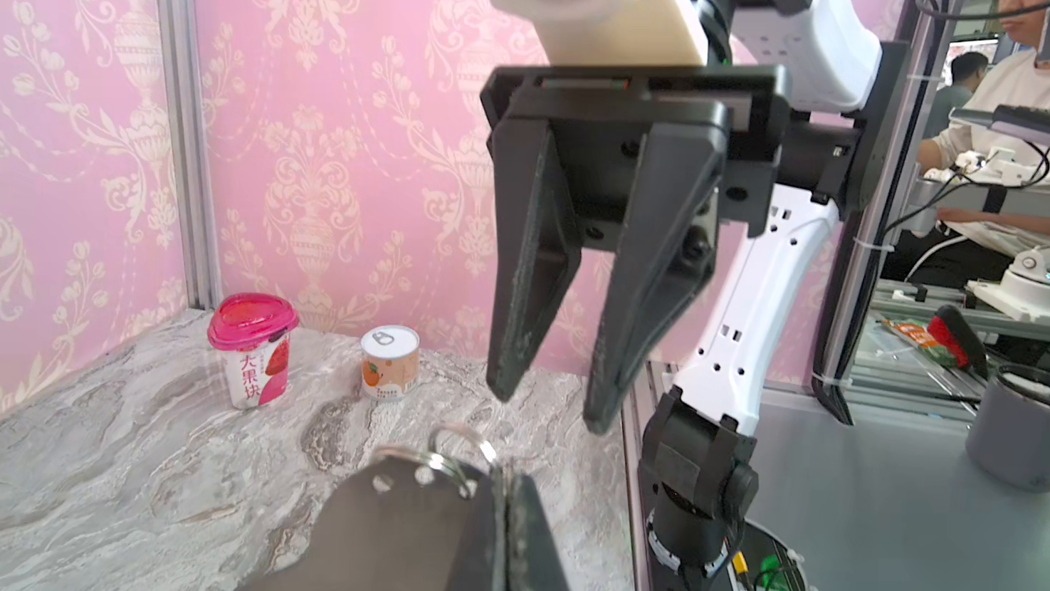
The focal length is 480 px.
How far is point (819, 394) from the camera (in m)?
0.683
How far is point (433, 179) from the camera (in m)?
0.740
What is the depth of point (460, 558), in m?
0.072
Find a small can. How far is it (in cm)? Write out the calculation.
Pixel: (393, 342)
Edges: (362, 362), (418, 362)
Apparent size = 418 - 362 = 56 px
Actual size: about 6.9 cm
Distance = focal length * actual size / apparent size = 480 * 6.9 / 56 = 59.1 cm
